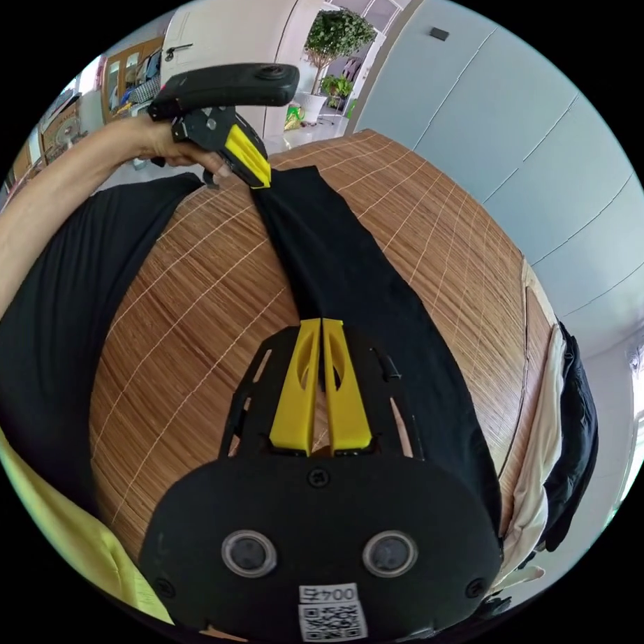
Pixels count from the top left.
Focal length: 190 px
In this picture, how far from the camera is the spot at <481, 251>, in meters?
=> About 0.476m.
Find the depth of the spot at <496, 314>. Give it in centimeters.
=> Somewhere near 39.2cm.
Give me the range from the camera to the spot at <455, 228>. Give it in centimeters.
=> About 46.9cm from the camera.
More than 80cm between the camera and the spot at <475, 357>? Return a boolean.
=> False
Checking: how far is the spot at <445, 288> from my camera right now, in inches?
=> Close to 14.2in.
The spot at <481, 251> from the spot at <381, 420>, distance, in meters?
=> Around 0.692m.
